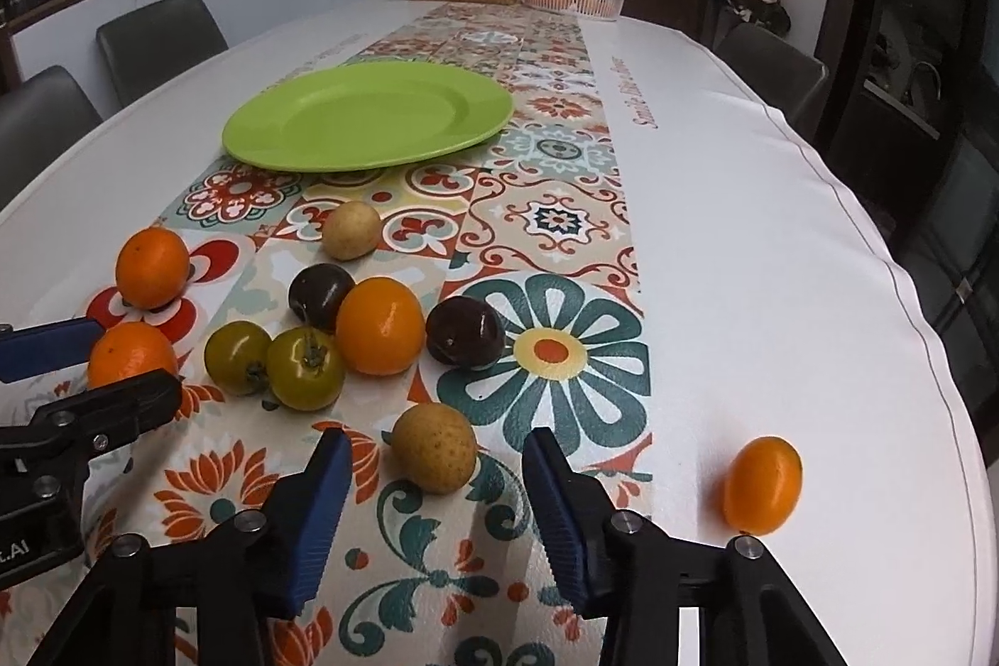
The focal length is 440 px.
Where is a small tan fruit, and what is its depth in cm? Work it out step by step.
Pixel: (435, 447)
Edges: (407, 410), (464, 485)
Apparent size = √((464 - 407)² + (485 - 410)²) = 94 px
Physical size ≈ 2.8 cm
Distance from the camera = focal length · physical size / apparent size = 440 · 2.8 / 94 = 13.1 cm
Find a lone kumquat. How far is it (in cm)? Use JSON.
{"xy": [763, 485], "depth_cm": 10.5}
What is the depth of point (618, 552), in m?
0.069
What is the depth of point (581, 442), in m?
0.145
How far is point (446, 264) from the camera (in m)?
0.205
